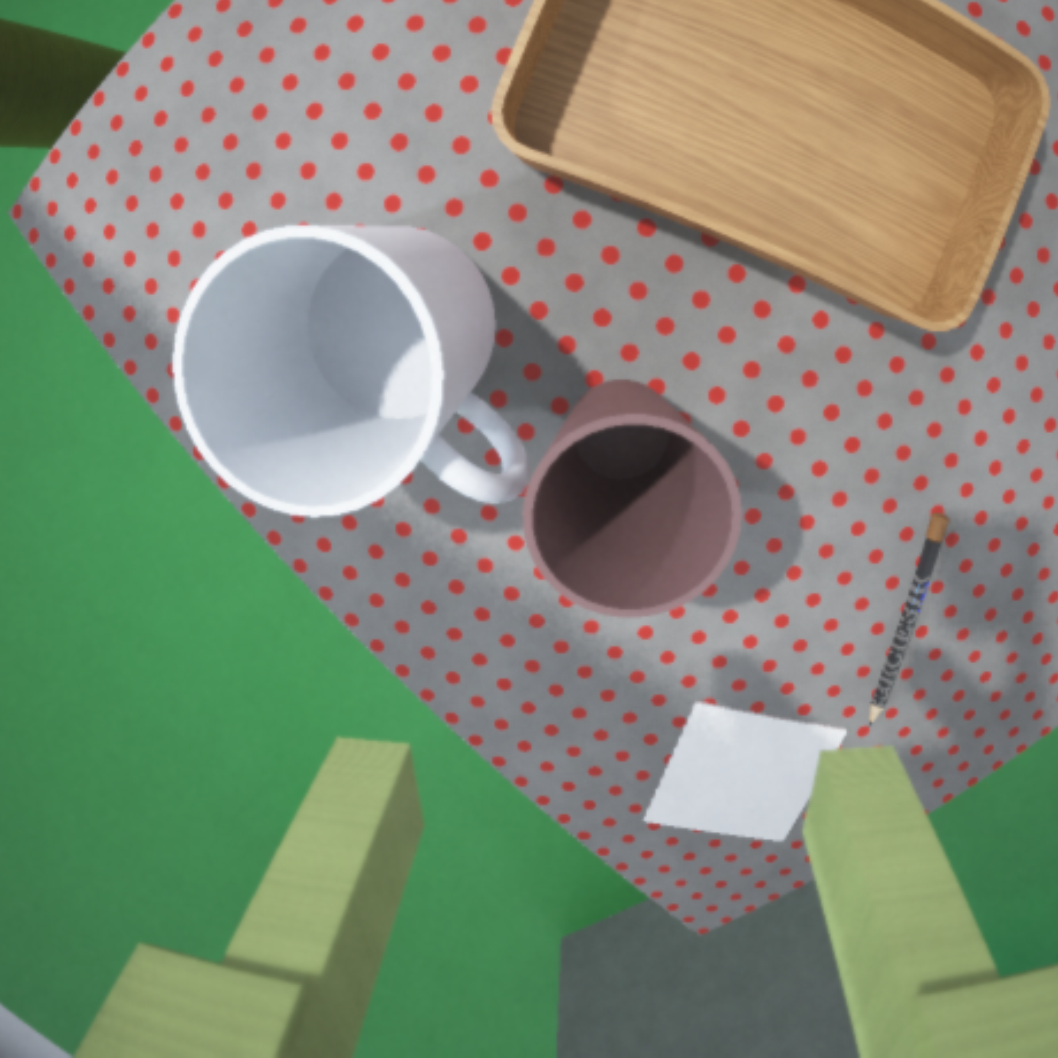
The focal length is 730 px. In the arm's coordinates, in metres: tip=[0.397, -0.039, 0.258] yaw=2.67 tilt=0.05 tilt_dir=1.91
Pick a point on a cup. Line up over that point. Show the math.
Cup: at (631, 504)
Where the gripper would land: (602, 436)
Offset right in the picture ≈ 0.011 m
Offset up in the picture ≈ -0.022 m
Picture right, in the arm's axes = (cos(yaw), sin(yaw)) = (cos(2.67), sin(2.67)) = (-0.891, 0.454)
Picture up, in the arm's axes = (-sin(yaw), cos(yaw)) = (-0.454, -0.891)
Move = offset right · picture right + offset up · picture up = 0.011 · (-0.891, 0.454) + (-0.022) · (-0.454, -0.891) = (0.000, 0.025) m
Target = tip + move = (0.397, -0.039) + (0.000, 0.025) = (0.397, -0.014) m
Distance to move = √(0.000² + 0.025²) = 0.025 m
Lined up to begin with (within 0.02 m)? 0.025 ≥ 0.02, so no
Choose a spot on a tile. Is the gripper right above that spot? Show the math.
Tile: at (741, 771)
Where the gripper would land: (602, 436)
Offset right in the picture ≈ 0.079 m
Offset up in the picture ≈ -0.194 m
Picture right, in the arm's axes = (cos(yaw), sin(yaw)) = (cos(2.67), sin(2.67)) = (-0.891, 0.454)
Picture up, in the arm's axes = (-sin(yaw), cos(yaw)) = (-0.454, -0.891)
Move = offset right · picture right + offset up · picture up = 0.079 · (-0.891, 0.454) + (-0.194) · (-0.454, -0.891) = (0.018, 0.209) m
Target = tip + move = (0.397, -0.039) + (0.018, 0.209) = (0.415, 0.170) m
Distance to move = √(0.018² + 0.209²) = 0.210 m
Lined up (within 0.02 m)? 0.210 ≥ 0.02, so no
